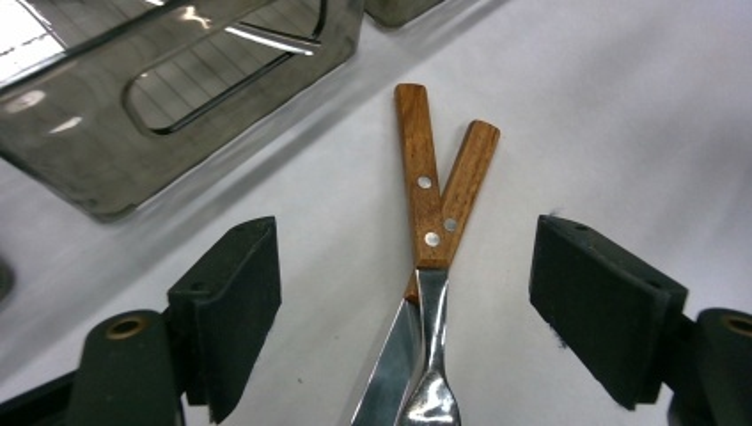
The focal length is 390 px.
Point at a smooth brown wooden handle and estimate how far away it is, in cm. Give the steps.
Position in the image: (419, 157)
Edge pixels: (404, 178), (437, 174)
Apparent size = √((437 − 404)² + (178 − 174)²) = 33 px
Real size ≈ 1.5 cm
Distance from the camera = focal length × real size ÷ apparent size = 390 × 1.5 ÷ 33 = 17.7 cm
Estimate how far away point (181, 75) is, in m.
0.18
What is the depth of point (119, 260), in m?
0.15
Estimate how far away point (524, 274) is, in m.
0.17
